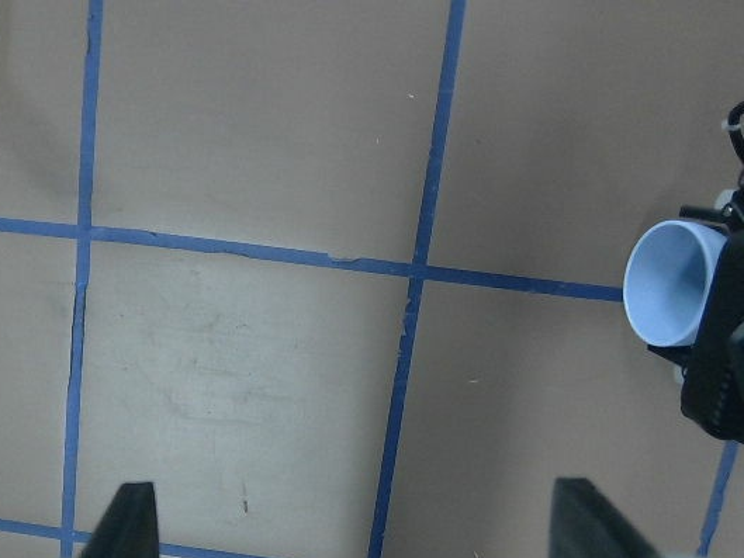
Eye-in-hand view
the cup at (x=670, y=267) offset from fingertips (mm) = right: 217, then up: 26, then forward: 281
